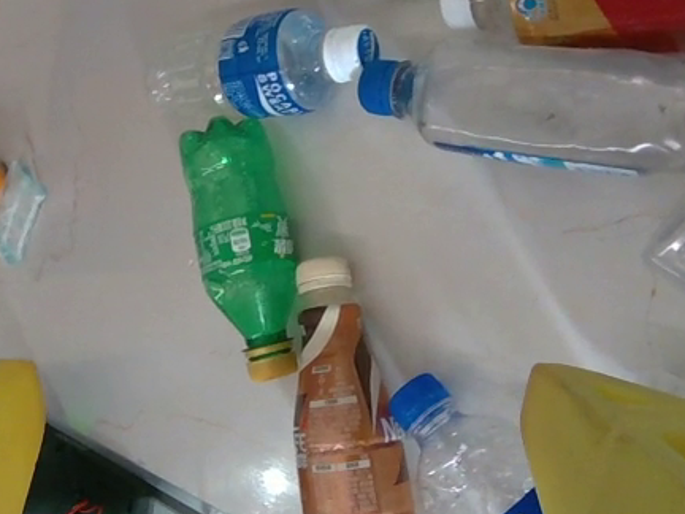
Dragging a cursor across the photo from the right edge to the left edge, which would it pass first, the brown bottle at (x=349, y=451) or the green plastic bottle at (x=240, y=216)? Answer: the brown bottle
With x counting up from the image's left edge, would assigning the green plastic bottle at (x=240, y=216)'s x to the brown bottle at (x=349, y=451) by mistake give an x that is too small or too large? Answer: too small
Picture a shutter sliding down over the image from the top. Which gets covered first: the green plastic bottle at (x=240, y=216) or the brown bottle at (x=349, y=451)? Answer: the green plastic bottle
